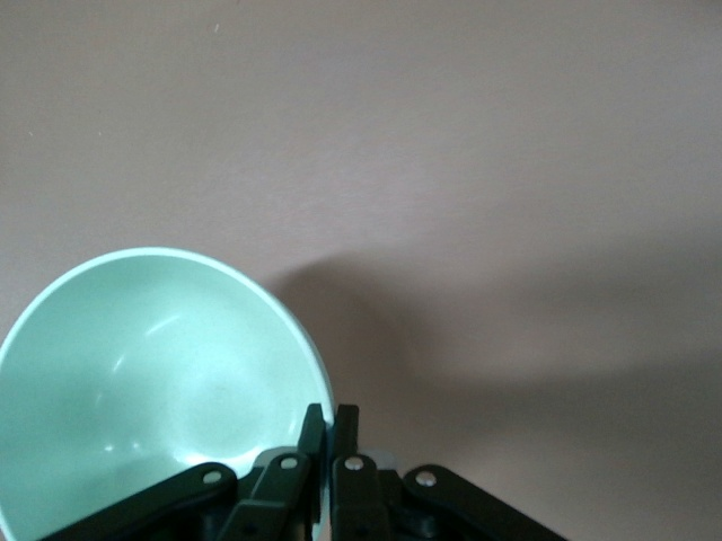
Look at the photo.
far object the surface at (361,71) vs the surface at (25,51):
The surface at (25,51)
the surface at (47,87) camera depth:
29.1 centimetres
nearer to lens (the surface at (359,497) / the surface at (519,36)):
The surface at (359,497)
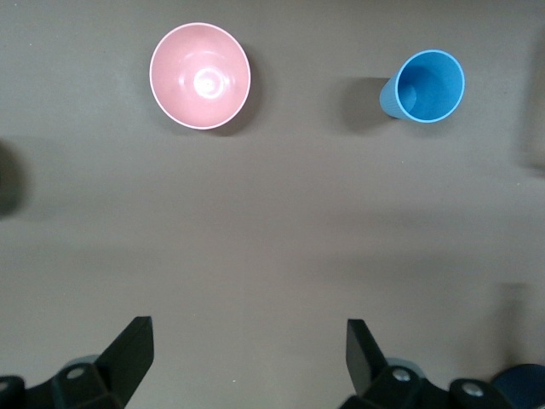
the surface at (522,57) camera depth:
48.1 centimetres
